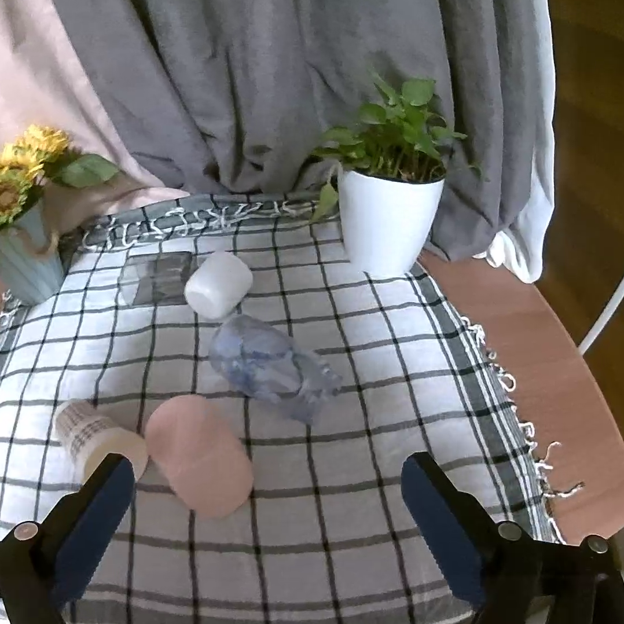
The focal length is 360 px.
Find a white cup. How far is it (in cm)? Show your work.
Pixel: (221, 282)
Opposite edges: (195, 312), (240, 260)
Size in pixels = sqrt((240 - 195)^2 + (312 - 260)^2) = 69 px
Actual size ≈ 8.2 cm
Depth = focal length * actual size / size in pixels = 360 * 8.2 / 69 = 42.8 cm
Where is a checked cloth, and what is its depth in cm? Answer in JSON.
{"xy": [324, 561], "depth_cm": 26.1}
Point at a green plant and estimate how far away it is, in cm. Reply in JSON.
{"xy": [388, 149], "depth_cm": 37.3}
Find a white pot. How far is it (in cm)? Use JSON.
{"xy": [388, 216], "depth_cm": 38.8}
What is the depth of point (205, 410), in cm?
24.3
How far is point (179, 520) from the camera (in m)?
0.292
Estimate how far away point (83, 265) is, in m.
0.552
